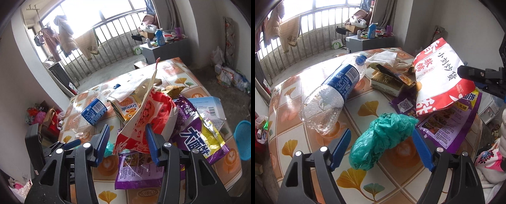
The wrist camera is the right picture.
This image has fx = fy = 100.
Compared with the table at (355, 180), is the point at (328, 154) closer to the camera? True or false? true
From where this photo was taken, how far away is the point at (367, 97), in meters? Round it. ~0.21 m
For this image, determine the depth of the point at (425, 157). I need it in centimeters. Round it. ~7 cm
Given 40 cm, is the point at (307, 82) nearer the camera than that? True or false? true
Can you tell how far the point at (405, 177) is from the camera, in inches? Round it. ~5 in
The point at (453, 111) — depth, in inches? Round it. ~7 in
